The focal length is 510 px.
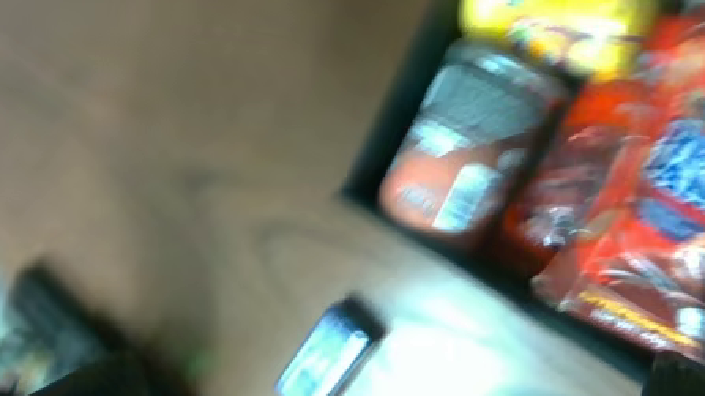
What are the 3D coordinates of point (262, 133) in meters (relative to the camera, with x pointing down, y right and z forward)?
(-0.052, -0.071, 0.419)

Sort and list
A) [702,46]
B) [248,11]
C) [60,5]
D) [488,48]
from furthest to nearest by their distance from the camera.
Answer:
[60,5]
[248,11]
[488,48]
[702,46]

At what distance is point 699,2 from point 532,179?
4.56 inches

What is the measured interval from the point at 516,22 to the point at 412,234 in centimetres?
12.5

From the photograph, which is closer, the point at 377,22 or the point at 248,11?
the point at 377,22

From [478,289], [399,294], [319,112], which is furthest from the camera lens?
[319,112]

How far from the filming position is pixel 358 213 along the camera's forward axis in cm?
37.2

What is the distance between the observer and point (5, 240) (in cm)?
59.0

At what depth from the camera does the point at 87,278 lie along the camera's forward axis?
51.7 cm

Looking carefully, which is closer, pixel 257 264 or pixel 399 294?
pixel 399 294

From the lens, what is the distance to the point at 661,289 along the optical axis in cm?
19.6

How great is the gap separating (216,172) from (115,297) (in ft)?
0.546

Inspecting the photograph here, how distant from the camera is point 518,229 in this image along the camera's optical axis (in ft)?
0.931

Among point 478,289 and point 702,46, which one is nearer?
point 702,46

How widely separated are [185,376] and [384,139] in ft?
0.957

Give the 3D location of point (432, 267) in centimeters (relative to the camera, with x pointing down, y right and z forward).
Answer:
(4.7, 5.5, 34.1)

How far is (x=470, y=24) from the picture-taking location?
28.7 cm

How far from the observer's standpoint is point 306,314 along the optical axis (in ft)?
1.277

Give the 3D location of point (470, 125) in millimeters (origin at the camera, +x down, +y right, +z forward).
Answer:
(-38, 62, 263)

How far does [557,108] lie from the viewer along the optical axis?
0.277 metres

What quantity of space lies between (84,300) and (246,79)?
0.278 metres

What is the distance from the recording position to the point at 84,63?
21.12 inches

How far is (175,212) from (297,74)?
16.6cm
